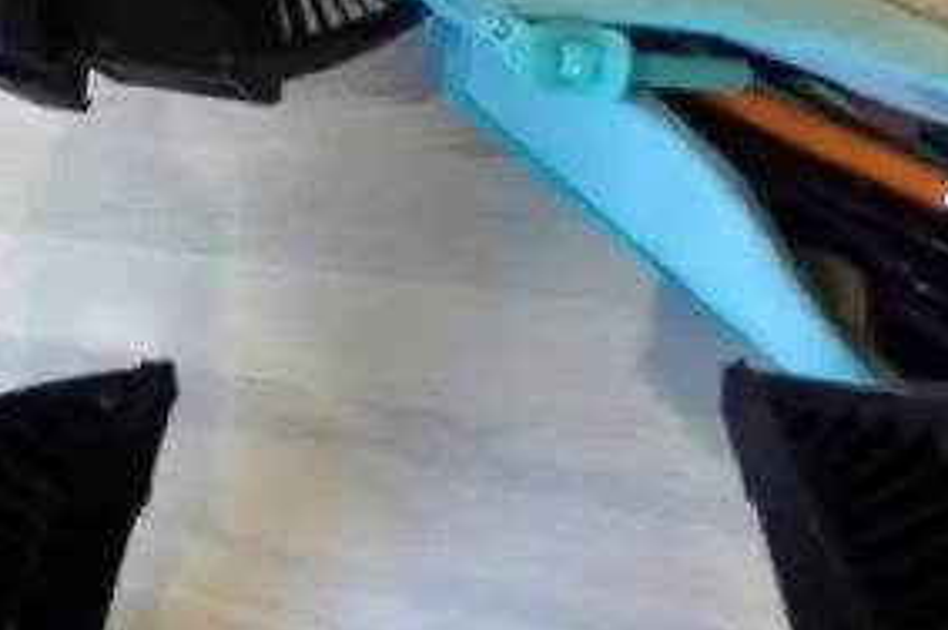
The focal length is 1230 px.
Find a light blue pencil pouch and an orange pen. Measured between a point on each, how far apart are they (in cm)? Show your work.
Light blue pencil pouch: at (611, 15), depth ≈ 29.7 cm
Orange pen: at (865, 155), depth ≈ 32.0 cm
Offset across the image ≈ 7.7 cm
Depth offset = 32.0 − 29.7 = 2.3 cm
Straight-line distance = √(offset across the image² + depth offset²) = √(7.7² + 2.3²) = 8.0 cm
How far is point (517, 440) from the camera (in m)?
0.424
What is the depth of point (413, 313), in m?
0.440
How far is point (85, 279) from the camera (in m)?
0.511
